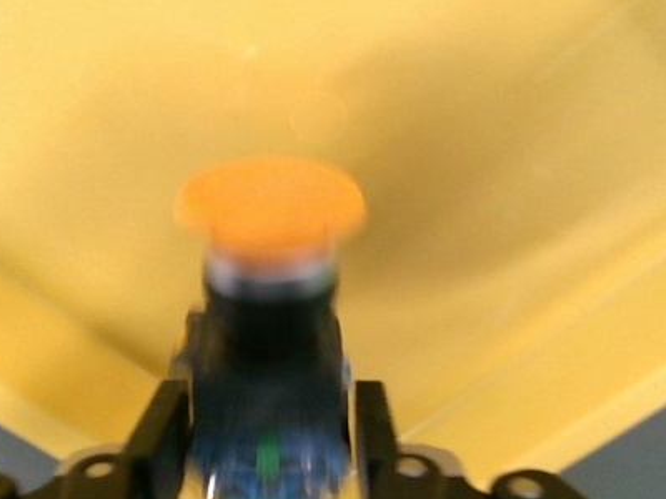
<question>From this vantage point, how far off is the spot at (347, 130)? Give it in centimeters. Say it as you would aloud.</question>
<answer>Nineteen centimetres</answer>
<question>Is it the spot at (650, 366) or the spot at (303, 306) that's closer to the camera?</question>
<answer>The spot at (303, 306)</answer>
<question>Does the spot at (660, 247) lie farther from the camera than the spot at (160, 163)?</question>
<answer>Yes</answer>
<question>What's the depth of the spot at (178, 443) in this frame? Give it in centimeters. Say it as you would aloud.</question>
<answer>Fifteen centimetres</answer>
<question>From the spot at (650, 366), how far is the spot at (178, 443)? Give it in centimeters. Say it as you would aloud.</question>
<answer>Fifteen centimetres</answer>
